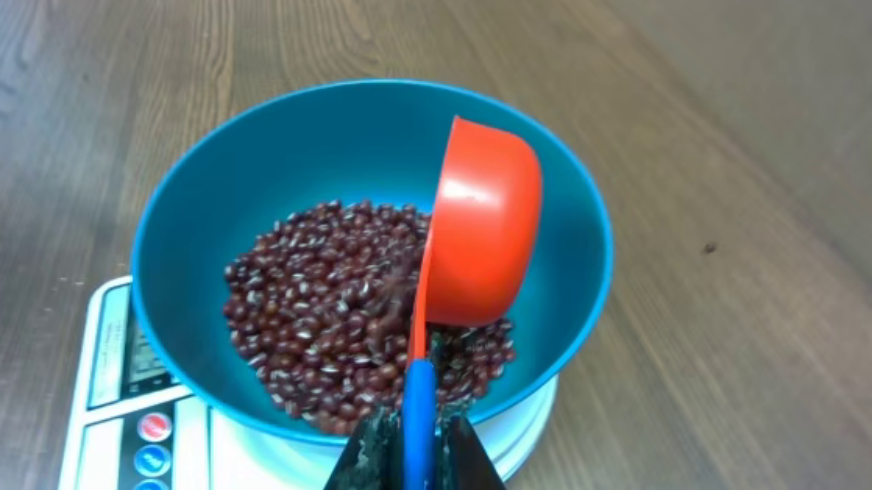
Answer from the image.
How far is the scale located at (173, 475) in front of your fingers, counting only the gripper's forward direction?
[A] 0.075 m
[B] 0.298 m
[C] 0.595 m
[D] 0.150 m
A
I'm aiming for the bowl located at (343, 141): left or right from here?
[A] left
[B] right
A
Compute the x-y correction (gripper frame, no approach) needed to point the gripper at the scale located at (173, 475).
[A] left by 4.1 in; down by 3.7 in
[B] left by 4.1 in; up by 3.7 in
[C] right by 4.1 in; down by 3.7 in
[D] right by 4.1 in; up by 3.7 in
A
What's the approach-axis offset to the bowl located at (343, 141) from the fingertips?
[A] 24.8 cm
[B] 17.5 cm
B
